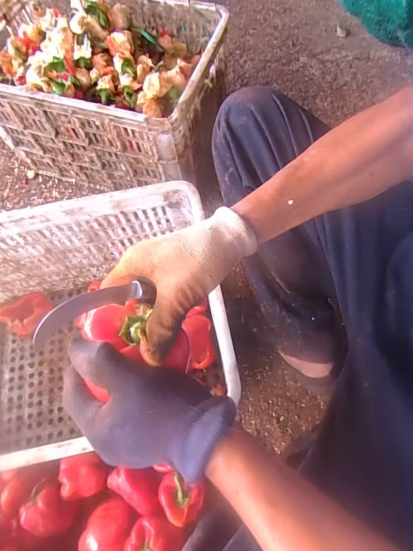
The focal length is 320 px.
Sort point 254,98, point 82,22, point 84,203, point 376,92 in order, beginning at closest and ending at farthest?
point 254,98, point 84,203, point 82,22, point 376,92

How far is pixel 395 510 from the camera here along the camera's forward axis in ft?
0.884

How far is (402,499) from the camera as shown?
0.275 meters

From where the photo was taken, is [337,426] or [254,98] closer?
[337,426]

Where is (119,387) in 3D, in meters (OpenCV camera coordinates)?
(-0.064, 0.082, 0.244)

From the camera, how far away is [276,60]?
908 mm

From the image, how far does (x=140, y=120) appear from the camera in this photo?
0.579 meters

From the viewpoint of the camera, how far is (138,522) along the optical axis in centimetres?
53.2

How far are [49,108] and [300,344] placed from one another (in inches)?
25.11

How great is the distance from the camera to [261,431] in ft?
2.076

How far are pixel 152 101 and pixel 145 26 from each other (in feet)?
0.691

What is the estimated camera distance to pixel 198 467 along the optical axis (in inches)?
9.50

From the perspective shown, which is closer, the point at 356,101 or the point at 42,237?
the point at 42,237

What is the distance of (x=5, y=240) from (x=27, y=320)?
0.719 feet

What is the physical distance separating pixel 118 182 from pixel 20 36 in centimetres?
34.3

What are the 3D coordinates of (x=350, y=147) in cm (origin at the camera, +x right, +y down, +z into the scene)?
(13.7, -12.2, 30.1)

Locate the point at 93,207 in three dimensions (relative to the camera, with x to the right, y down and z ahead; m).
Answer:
(-0.182, -0.111, 0.526)

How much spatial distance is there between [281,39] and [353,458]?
105.0 centimetres

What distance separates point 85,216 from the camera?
21.12 inches

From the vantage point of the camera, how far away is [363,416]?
318 millimetres

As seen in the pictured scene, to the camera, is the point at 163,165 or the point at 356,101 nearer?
the point at 163,165

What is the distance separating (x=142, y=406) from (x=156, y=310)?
0.074m

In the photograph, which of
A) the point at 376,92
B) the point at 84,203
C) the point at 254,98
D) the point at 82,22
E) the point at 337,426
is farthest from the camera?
the point at 376,92
